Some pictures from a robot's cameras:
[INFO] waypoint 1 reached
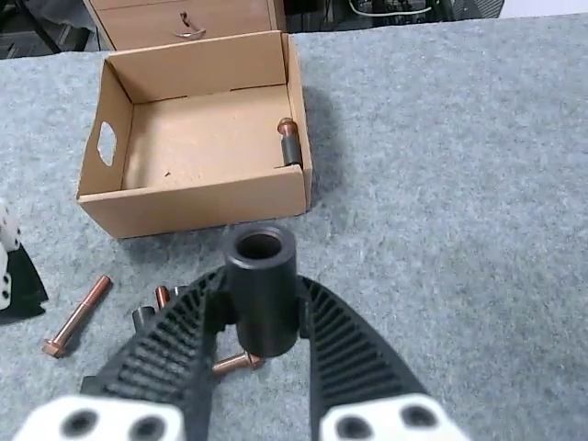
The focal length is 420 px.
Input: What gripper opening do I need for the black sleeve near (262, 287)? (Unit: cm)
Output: ~2.0cm.
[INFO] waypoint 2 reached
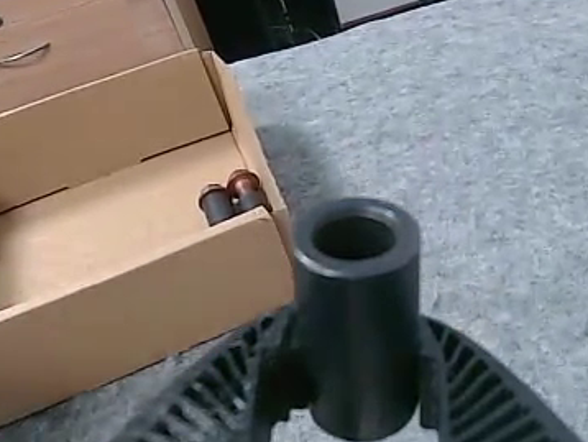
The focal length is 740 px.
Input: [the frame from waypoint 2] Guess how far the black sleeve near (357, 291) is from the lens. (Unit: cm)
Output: ~11.1cm.
